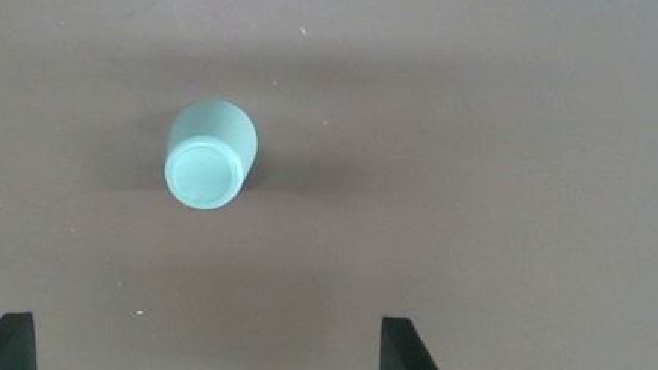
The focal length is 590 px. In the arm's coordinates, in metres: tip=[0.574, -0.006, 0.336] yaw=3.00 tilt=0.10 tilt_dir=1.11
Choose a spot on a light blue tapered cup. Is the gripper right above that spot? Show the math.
Light blue tapered cup: pixel (213, 141)
Going straight down, the gripper lands at: (247, 103)
Offset right in the image ≈ -0.023 m
Offset up in the image ≈ -0.011 m
Image right, in the arm's axes = (cos(yaw), sin(yaw)) = (cos(3.00), sin(3.00)) = (-0.990, 0.141)
Image up, in the arm's axes = (-sin(yaw), cos(yaw)) = (-0.141, -0.990)
Move = offset right × image right + offset up × image up = -0.023 × (-0.990, 0.141) + (-0.011) × (-0.141, -0.990) = (0.024, 0.008) m
Target = tip + move = (0.574, -0.006) + (0.024, 0.008) = (0.598, 0.002) m
Length of the move = √(0.024² + 0.008²) = 0.025 m
Lined up (within 0.02 m)? 0.025 ≥ 0.02, so no
